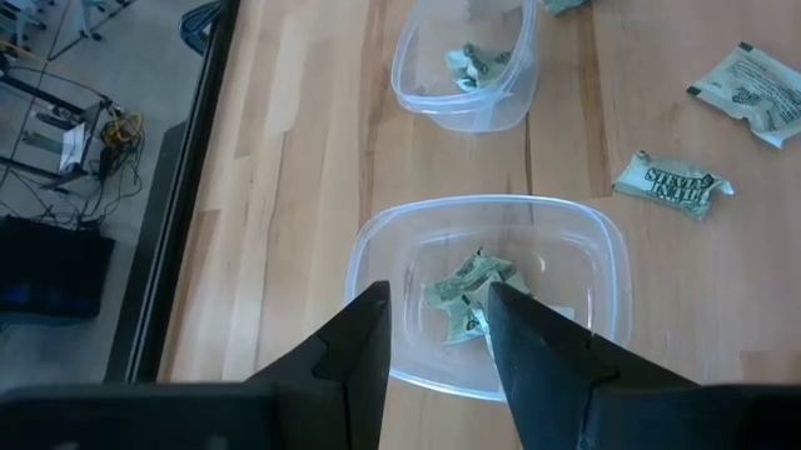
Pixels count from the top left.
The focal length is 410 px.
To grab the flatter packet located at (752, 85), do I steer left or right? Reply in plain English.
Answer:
Right, no doubt.
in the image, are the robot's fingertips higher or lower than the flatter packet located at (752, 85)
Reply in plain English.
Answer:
In the image, the robot's fingertips appear lower than the flatter packet located at (752, 85).
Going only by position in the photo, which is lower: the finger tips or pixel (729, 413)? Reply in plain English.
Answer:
In the photo, pixel (729, 413) appears lower than the finger tips.
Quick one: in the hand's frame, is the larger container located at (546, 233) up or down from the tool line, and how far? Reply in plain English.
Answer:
Go 27 millimetres down.
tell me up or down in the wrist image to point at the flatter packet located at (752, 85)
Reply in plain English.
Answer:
In the picture, up.
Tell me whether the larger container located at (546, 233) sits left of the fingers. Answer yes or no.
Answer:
No.
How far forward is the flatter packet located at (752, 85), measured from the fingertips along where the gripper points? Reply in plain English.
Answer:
113 millimetres from the fingertips.
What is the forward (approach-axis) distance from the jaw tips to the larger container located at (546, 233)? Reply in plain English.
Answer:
It's 123 millimetres.
